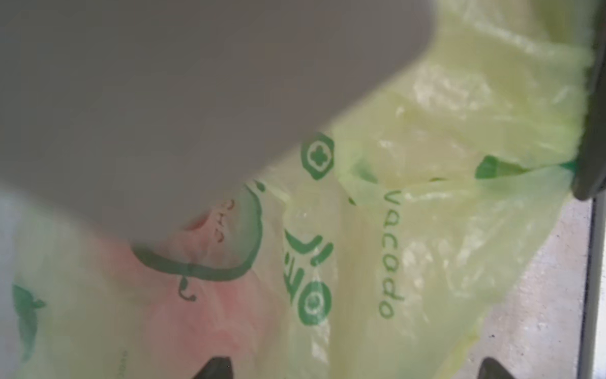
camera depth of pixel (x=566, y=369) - 0.201 m
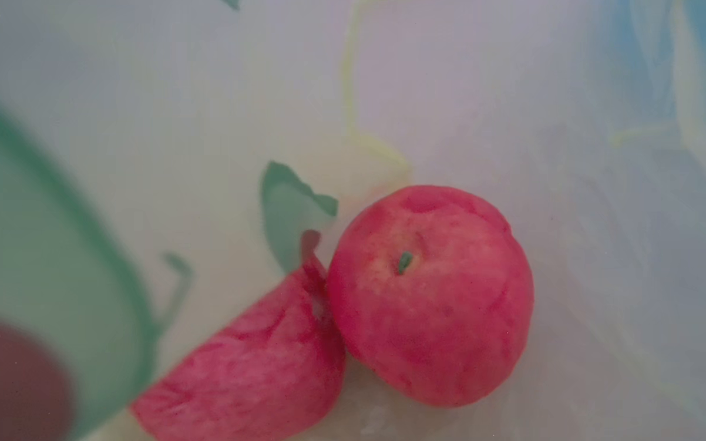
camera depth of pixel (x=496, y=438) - 0.141 m
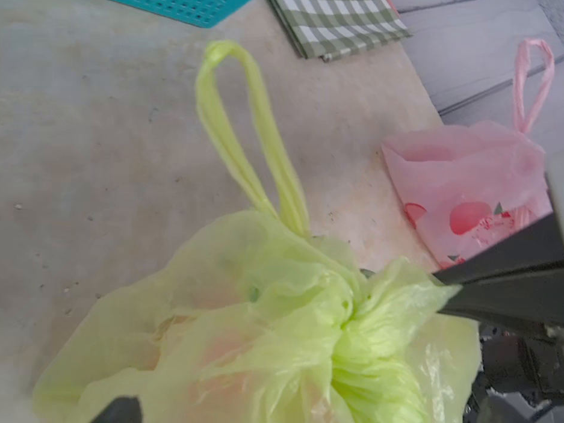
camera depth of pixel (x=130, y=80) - 0.365 m
